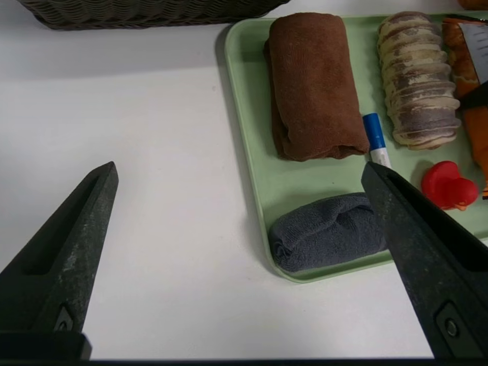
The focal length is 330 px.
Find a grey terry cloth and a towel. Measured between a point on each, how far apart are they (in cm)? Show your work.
Grey terry cloth: pixel (327, 233), depth ≈ 27.0 cm
Towel: pixel (318, 130), depth ≈ 28.2 cm
Gap in the image plane ≈ 8.6 cm
Depth gap = 28.2 − 27.0 = 1.2 cm
Total distance = √(gap in the image plane² + depth gap²) = √(8.6² + 1.2²) = 8.7 cm
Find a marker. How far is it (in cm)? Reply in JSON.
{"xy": [374, 154], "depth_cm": 33.7}
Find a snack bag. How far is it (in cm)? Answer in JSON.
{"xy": [483, 42], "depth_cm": 35.3}
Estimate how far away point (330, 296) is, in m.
0.311
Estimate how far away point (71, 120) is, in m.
0.298
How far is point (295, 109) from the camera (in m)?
0.289
